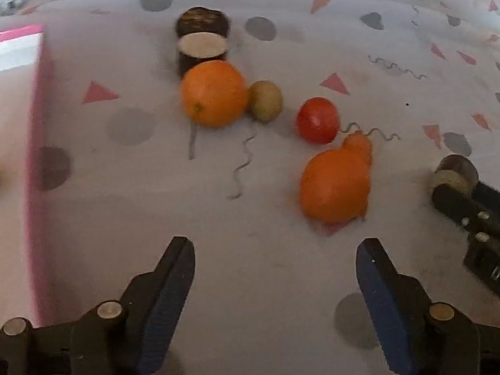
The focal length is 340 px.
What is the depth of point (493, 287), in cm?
12.4
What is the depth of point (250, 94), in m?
0.217
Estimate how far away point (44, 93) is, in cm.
18.3
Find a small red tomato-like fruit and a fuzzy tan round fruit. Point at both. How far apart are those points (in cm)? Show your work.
Small red tomato-like fruit: at (318, 115), depth ≈ 21.3 cm
Fuzzy tan round fruit: at (266, 98), depth ≈ 21.5 cm
Gap across the image ≈ 3.5 cm
Depth gap = 21.5 - 21.3 = 0.2 cm
Total distance = sqrt(gap across the image^2 + depth gap^2) = sqrt(3.5^2 + 0.2^2) = 3.5 cm
